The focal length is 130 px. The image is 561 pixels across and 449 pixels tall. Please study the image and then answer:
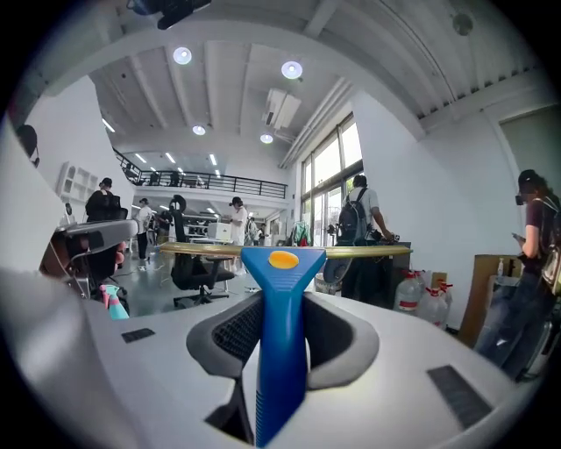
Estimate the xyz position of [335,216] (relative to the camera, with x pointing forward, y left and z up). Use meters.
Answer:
(3.823, -1.562, 0.307)

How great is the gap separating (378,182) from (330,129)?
312.4 centimetres

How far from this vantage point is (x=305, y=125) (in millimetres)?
4156

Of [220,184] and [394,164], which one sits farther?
[220,184]

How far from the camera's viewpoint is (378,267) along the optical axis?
1.387 metres

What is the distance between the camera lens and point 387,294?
4.027ft

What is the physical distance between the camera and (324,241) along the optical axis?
420.6 centimetres

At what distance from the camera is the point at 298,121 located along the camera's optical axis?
179.96 inches

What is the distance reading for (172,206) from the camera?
40.20 inches

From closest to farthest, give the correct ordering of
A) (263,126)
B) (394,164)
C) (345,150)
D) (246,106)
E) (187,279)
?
(187,279) < (394,164) < (345,150) < (246,106) < (263,126)

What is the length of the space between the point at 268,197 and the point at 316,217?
2.877 m

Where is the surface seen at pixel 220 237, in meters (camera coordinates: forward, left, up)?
(1.950, 0.974, -0.168)

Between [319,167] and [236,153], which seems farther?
[236,153]

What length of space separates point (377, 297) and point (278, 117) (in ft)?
19.237

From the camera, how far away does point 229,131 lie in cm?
570.7

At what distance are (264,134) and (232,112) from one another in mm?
1923

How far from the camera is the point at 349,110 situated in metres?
3.034
